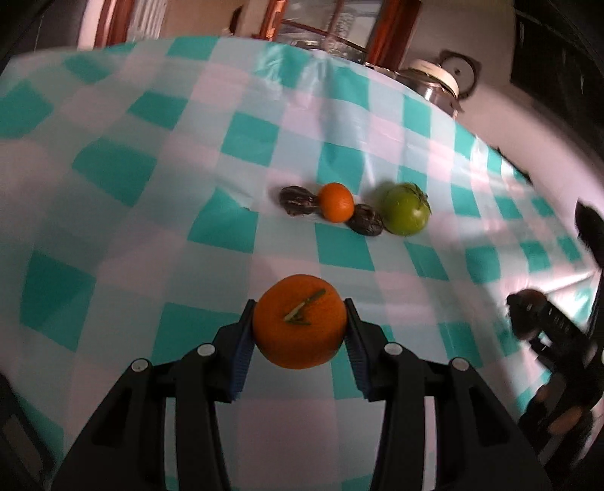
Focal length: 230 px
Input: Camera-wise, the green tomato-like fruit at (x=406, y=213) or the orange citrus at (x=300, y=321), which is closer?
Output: the orange citrus
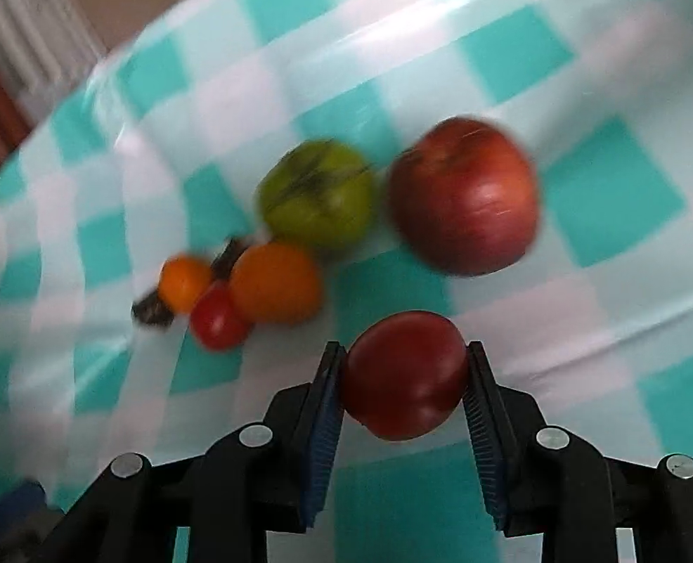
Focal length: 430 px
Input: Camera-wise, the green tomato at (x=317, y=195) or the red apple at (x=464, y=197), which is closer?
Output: the red apple
